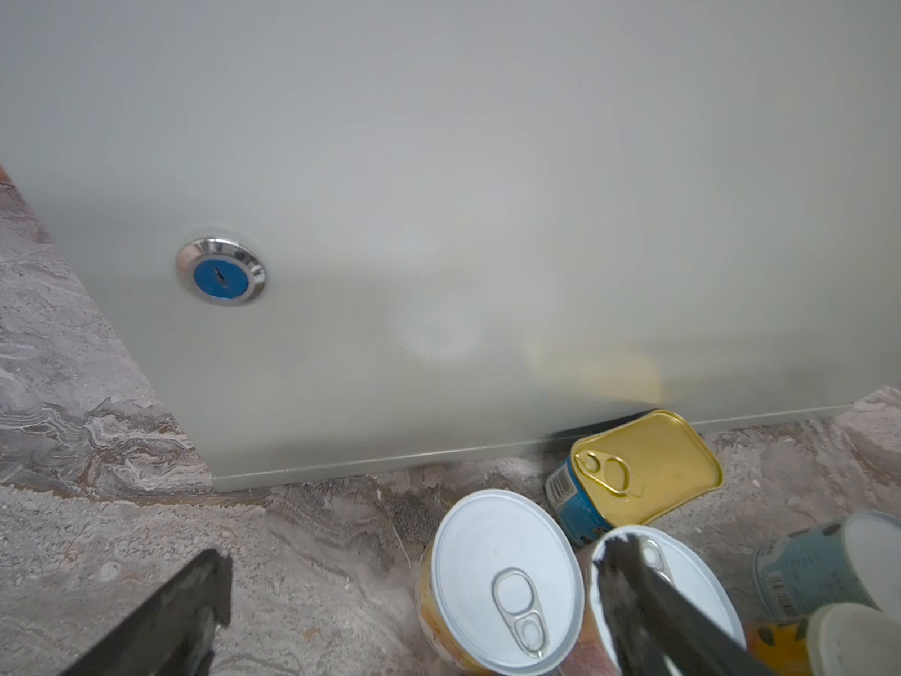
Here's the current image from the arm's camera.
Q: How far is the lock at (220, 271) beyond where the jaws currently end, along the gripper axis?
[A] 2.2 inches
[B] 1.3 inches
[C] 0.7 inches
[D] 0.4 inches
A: A
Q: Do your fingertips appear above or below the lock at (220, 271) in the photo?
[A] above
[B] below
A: B
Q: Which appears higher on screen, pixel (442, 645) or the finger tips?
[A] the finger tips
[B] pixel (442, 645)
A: A
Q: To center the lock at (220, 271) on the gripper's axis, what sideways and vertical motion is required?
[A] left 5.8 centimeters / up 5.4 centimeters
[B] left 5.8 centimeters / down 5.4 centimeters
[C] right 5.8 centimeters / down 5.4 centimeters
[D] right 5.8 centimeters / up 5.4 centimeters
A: A
